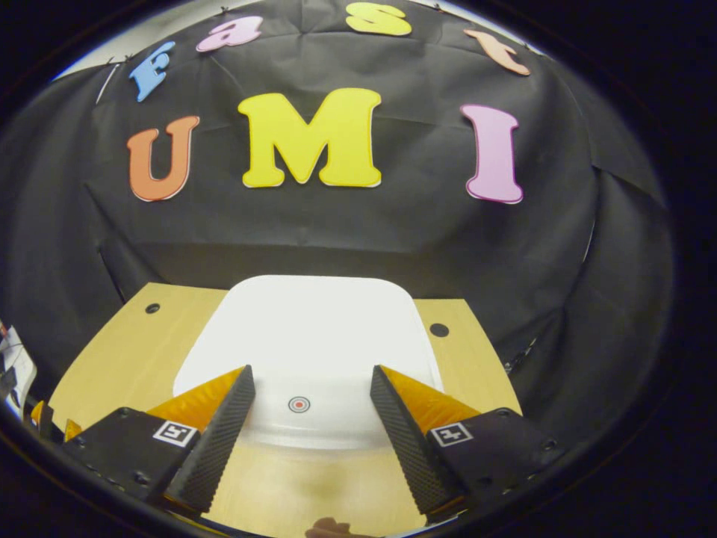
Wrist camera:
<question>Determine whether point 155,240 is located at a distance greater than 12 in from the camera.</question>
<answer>yes</answer>
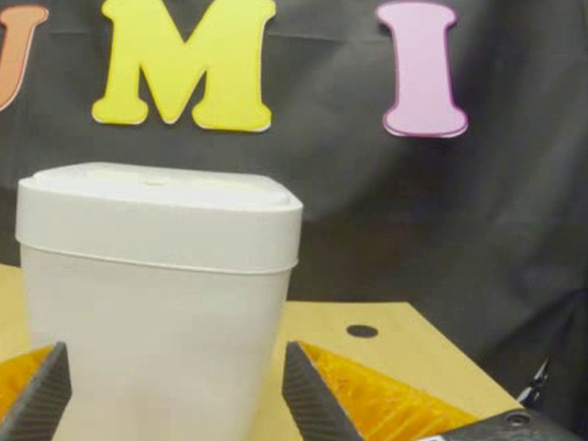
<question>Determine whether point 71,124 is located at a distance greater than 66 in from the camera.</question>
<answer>no</answer>
